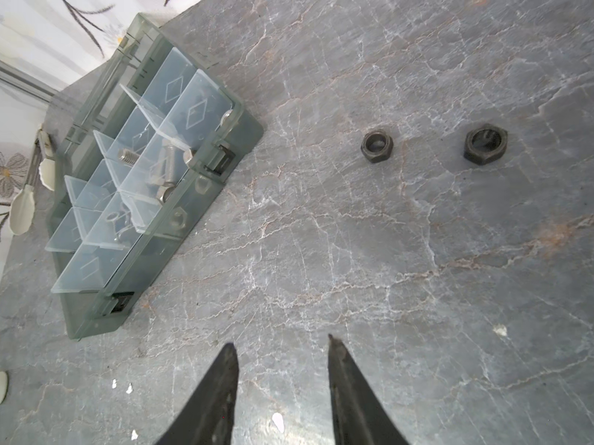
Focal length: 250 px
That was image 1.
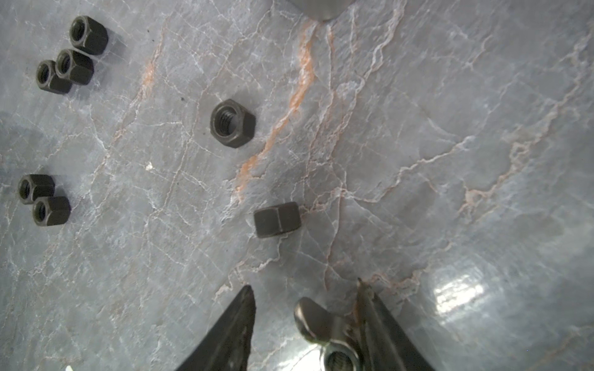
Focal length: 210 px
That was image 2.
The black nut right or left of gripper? Left.
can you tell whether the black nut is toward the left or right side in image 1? Right.
